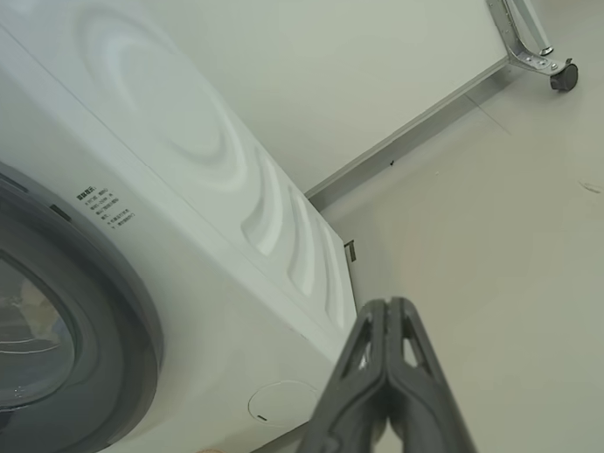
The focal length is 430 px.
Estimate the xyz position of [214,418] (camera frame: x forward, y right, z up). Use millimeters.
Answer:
(636, -124, -275)

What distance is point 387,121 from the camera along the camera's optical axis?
3.565ft

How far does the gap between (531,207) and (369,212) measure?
1.391 ft

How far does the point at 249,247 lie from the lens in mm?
563

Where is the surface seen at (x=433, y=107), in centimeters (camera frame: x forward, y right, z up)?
(107.4, 32.7, 30.1)

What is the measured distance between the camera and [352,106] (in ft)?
3.500

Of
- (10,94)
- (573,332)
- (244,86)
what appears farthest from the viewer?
(244,86)

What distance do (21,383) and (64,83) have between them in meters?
0.407

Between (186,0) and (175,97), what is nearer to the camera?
(175,97)

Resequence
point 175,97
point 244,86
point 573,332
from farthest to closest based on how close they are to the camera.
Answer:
point 244,86 > point 175,97 > point 573,332

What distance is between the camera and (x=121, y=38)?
1.924 feet

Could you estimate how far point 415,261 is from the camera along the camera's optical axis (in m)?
0.807

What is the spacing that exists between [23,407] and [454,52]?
104.5 centimetres

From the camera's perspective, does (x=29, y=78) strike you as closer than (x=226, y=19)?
Yes

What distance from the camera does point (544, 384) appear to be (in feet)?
1.561

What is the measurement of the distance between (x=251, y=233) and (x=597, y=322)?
461 mm

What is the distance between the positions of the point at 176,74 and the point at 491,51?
744 millimetres

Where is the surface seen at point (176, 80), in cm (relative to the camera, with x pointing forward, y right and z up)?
(65.9, -17.0, 20.1)

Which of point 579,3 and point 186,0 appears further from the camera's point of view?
point 579,3

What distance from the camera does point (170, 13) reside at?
3.165 ft

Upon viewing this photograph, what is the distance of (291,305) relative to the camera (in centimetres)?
56.9

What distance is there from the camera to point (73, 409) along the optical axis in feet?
1.911

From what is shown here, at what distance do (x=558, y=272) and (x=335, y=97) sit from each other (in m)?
0.672
